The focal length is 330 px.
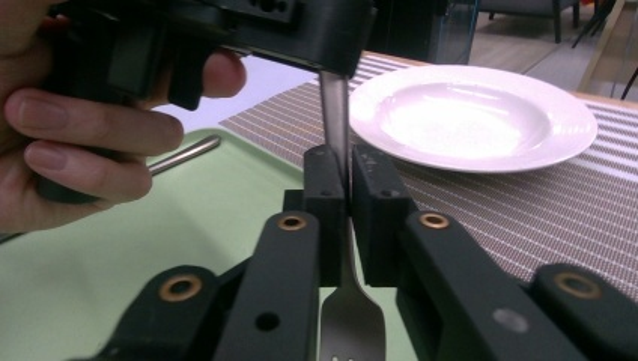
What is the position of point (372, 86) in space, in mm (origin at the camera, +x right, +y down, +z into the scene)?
(59, -102, 357)

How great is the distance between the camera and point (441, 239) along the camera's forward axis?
0.068 meters

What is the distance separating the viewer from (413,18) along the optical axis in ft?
4.464

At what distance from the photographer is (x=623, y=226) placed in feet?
0.733

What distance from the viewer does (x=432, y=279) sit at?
2.41 inches

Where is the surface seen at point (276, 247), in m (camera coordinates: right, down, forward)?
(-0.009, 0.014, 0.066)

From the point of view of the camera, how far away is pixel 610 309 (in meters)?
0.053

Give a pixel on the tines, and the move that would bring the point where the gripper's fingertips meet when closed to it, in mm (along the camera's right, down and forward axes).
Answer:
(352, 331), offset (2, 40, -11)

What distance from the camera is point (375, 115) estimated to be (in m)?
0.324

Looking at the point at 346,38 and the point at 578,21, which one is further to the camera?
the point at 578,21

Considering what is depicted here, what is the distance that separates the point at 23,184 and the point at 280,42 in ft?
0.389

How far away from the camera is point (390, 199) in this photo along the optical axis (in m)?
0.078

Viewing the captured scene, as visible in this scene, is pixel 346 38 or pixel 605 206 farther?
pixel 605 206

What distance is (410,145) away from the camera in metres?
0.304

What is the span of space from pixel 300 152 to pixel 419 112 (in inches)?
5.50

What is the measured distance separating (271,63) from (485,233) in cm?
43.5
